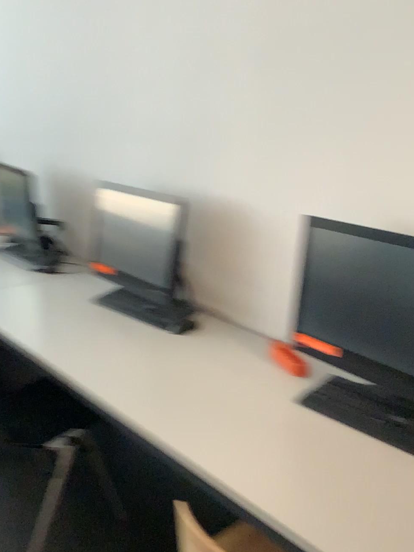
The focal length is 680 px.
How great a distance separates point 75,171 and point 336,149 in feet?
6.04

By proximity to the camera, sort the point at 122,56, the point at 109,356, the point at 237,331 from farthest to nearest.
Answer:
the point at 122,56 → the point at 237,331 → the point at 109,356

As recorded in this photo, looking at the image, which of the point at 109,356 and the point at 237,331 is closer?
the point at 109,356

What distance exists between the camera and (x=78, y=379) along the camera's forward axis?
211cm

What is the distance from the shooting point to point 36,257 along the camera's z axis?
3466mm

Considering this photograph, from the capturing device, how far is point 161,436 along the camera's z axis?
1.77 m

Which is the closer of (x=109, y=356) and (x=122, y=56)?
(x=109, y=356)

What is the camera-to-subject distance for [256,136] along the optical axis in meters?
2.37

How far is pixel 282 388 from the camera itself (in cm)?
198

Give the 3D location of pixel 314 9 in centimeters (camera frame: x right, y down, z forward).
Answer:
(32, -79, 206)

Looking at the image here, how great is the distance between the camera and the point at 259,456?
1.62m

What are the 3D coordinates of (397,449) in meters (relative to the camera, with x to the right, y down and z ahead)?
(0.46, 0.42, 1.63)

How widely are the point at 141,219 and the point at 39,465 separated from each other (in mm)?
1168

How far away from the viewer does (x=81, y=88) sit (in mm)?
3376

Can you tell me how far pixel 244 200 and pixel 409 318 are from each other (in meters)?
0.94

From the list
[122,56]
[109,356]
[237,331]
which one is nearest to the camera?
[109,356]

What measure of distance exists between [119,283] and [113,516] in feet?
3.18

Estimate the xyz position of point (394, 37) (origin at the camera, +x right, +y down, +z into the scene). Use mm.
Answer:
(498, -634, 1855)

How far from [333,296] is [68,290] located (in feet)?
4.34

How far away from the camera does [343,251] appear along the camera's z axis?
192 cm

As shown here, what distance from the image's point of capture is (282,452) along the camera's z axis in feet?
5.34

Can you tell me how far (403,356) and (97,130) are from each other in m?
2.09
